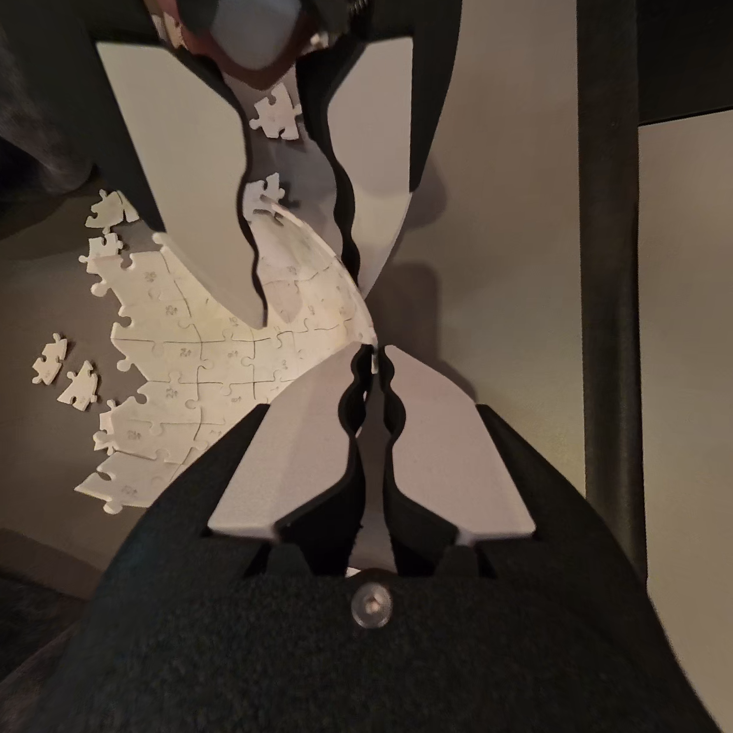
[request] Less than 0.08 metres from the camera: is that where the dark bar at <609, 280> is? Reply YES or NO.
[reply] NO
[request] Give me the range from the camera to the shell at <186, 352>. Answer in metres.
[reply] 0.18
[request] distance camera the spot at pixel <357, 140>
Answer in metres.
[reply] 0.10
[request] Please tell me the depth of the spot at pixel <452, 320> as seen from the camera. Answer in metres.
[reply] 0.18
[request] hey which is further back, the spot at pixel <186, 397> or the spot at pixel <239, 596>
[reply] spot at pixel <186, 397>
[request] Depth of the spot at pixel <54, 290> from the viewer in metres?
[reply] 0.27
